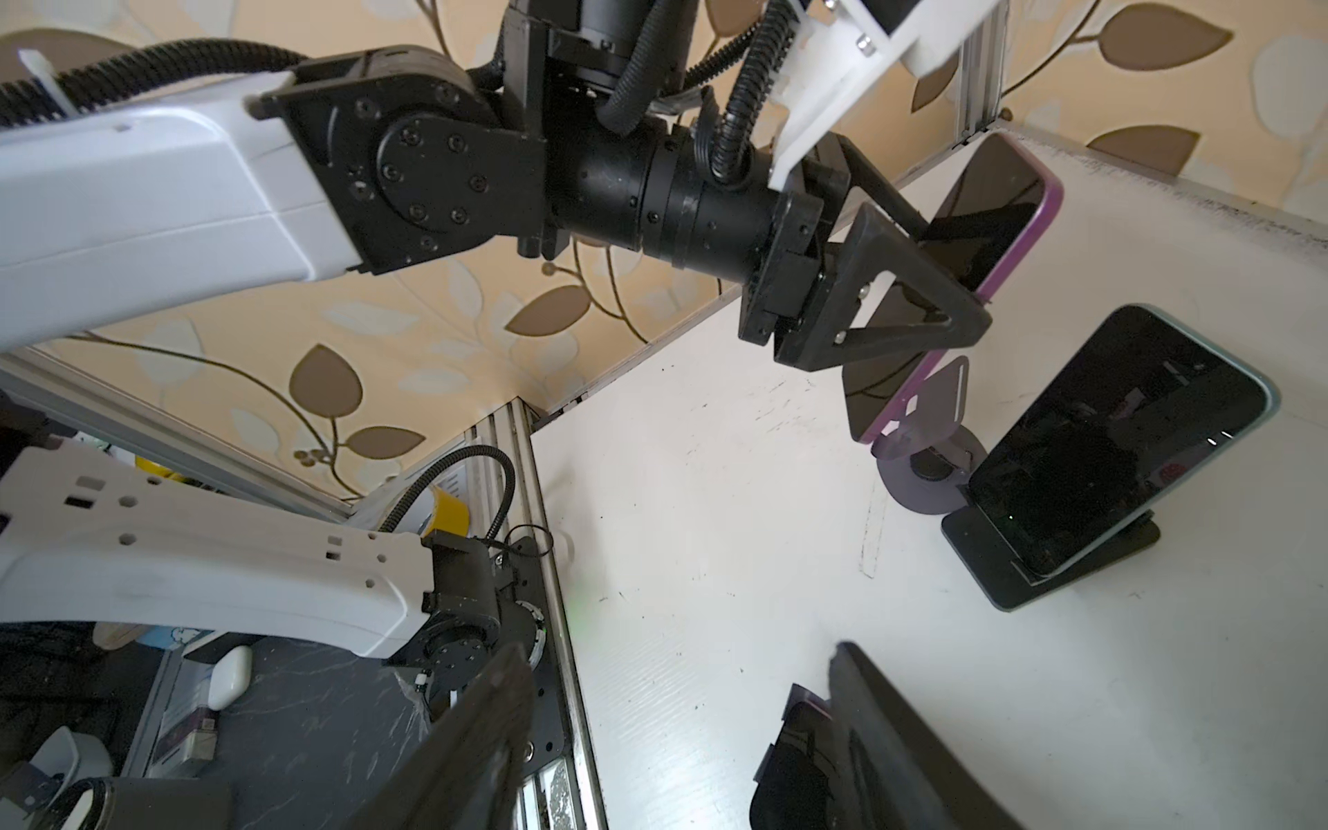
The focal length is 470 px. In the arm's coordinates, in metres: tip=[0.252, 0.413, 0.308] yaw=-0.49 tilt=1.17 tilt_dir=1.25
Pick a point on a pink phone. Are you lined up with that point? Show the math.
Pink phone: at (1003, 203)
Spot straight below the gripper: (843, 766)
Gap right in the image ≈ 0.128 m
Gap up in the image ≈ 0.169 m
Image right, in the arm's axes = (cos(yaw), sin(yaw)) = (cos(-0.49), sin(-0.49)) = (0.882, -0.471)
Image up, in the arm's axes = (-sin(yaw), cos(yaw)) = (0.471, 0.882)
Move = gap right × image right + gap up × image up = 0.128 × (0.882, -0.471) + 0.169 × (0.471, 0.882) = (0.192, 0.089) m
Target = tip + move = (0.252, 0.413) + (0.192, 0.089) = (0.444, 0.502) m
Length of the move = √(0.192² + 0.089²) = 0.212 m
Lined up (within 0.02 m)? 0.212 ≥ 0.02, so no
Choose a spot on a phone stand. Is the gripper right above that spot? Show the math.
Phone stand: at (934, 434)
Spot straight below the gripper: (843, 766)
Gap right in the image ≈ 0.103 m
Gap up in the image ≈ 0.165 m
Image right, in the arm's axes = (cos(yaw), sin(yaw)) = (cos(-0.49), sin(-0.49)) = (0.882, -0.471)
Image up, in the arm's axes = (-sin(yaw), cos(yaw)) = (0.471, 0.882)
Move = gap right × image right + gap up × image up = 0.103 × (0.882, -0.471) + 0.165 × (0.471, 0.882) = (0.169, 0.097) m
Target = tip + move = (0.252, 0.413) + (0.169, 0.097) = (0.421, 0.510) m
Length of the move = √(0.169² + 0.097²) = 0.195 m
Lined up (within 0.02 m)? 0.195 ≥ 0.02, so no
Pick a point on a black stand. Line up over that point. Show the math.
Black stand: at (970, 546)
Spot straight below the gripper: (843, 766)
Gap right in the image ≈ 0.117 m
Gap up in the image ≈ 0.121 m
Image right, in the arm's axes = (cos(yaw), sin(yaw)) = (cos(-0.49), sin(-0.49)) = (0.882, -0.471)
Image up, in the arm's axes = (-sin(yaw), cos(yaw)) = (0.471, 0.882)
Move = gap right × image right + gap up × image up = 0.117 × (0.882, -0.471) + 0.121 × (0.471, 0.882) = (0.160, 0.052) m
Target = tip + move = (0.252, 0.413) + (0.160, 0.052) = (0.412, 0.465) m
Length of the move = √(0.160² + 0.052²) = 0.168 m
Lined up before moving (within 0.02 m)? 0.168 ≥ 0.02, so no
